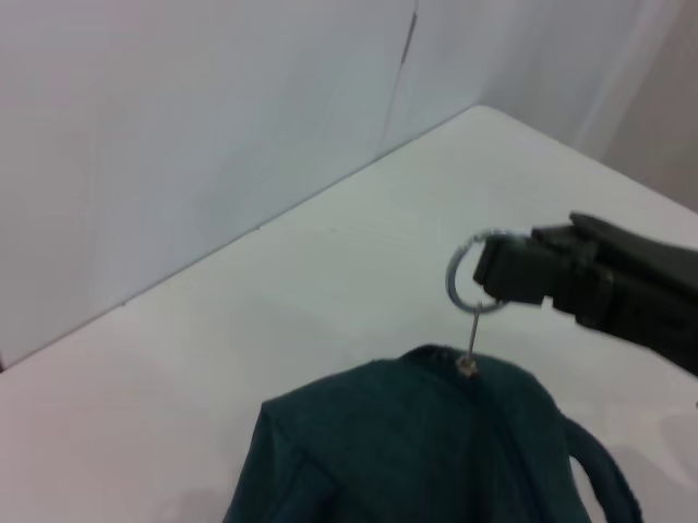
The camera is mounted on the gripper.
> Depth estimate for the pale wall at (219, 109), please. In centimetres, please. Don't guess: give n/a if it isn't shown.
42.2
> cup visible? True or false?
False.
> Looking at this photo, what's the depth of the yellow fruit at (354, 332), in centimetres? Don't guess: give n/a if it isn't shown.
n/a
